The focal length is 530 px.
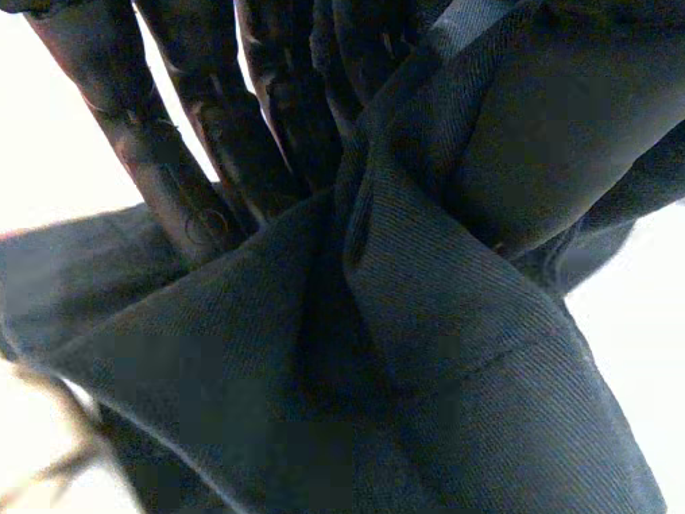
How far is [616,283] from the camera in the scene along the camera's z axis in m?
0.241

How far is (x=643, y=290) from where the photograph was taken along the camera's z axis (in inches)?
9.37

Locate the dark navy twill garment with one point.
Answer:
(433, 394)

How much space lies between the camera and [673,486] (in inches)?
6.67

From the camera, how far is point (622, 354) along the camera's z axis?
0.211m

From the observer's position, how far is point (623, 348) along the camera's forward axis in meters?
0.213

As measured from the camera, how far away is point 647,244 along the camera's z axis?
26.1cm

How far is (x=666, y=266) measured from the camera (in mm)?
250
